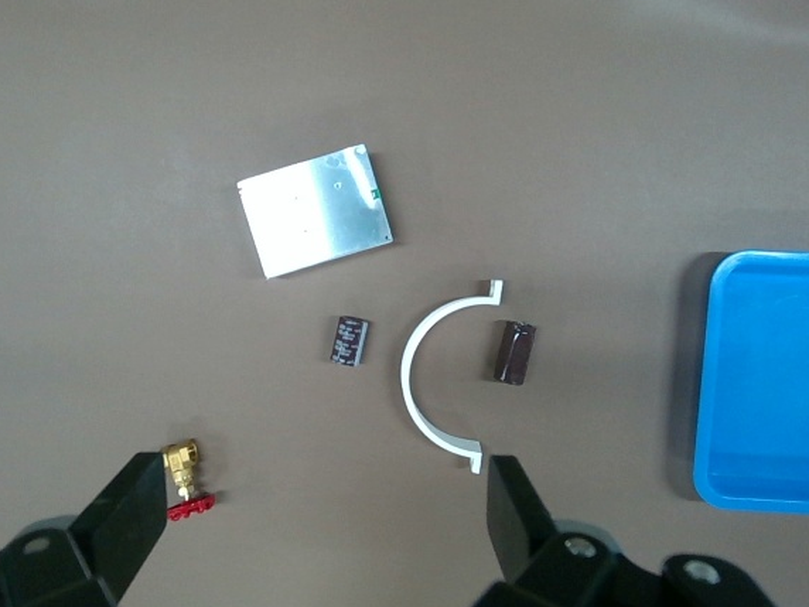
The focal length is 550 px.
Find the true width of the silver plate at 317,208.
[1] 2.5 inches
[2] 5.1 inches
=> [2] 5.1 inches
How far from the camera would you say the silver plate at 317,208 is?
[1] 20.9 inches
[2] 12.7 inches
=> [1] 20.9 inches
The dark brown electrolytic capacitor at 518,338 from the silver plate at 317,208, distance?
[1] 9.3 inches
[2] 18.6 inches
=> [1] 9.3 inches
